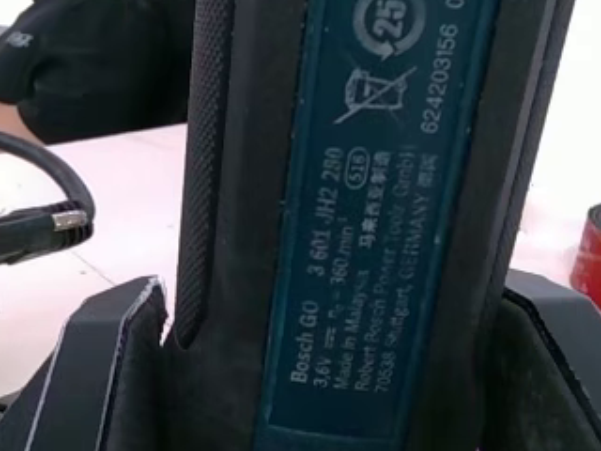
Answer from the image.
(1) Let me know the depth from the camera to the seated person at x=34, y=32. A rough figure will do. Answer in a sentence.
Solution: From the viewpoint of this photo, the seated person at x=34, y=32 is 0.93 m away.
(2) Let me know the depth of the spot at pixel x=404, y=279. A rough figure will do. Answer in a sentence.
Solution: From the viewpoint of this photo, the spot at pixel x=404, y=279 is 0.07 m away.
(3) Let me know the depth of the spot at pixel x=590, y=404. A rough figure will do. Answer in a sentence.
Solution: From the viewpoint of this photo, the spot at pixel x=590, y=404 is 0.06 m away.
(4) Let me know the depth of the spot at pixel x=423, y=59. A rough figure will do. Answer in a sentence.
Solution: From the viewpoint of this photo, the spot at pixel x=423, y=59 is 0.06 m away.
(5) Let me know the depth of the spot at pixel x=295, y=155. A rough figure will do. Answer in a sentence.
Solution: From the viewpoint of this photo, the spot at pixel x=295, y=155 is 0.07 m away.
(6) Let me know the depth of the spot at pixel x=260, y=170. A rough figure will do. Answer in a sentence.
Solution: From the viewpoint of this photo, the spot at pixel x=260, y=170 is 0.07 m away.
